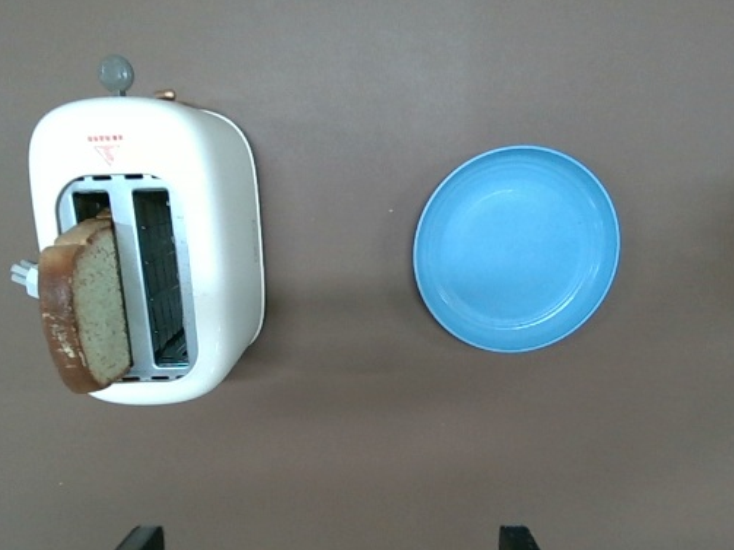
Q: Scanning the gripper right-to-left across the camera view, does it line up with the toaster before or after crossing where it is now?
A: after
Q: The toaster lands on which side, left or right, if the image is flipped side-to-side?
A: right
